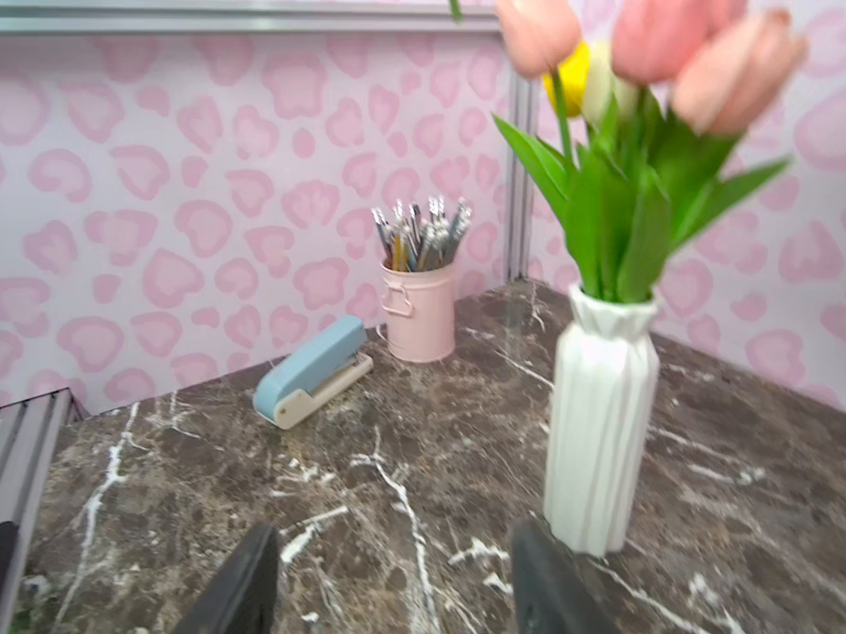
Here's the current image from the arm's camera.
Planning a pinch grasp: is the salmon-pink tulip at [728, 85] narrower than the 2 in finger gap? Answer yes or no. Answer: Yes.
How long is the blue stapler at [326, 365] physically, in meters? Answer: 0.145
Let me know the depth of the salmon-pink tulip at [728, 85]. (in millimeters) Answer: 164
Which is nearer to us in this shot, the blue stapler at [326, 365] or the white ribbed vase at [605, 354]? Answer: white ribbed vase
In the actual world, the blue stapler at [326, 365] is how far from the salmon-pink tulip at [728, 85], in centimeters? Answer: 40.8
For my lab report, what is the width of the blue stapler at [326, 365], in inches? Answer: 2.6
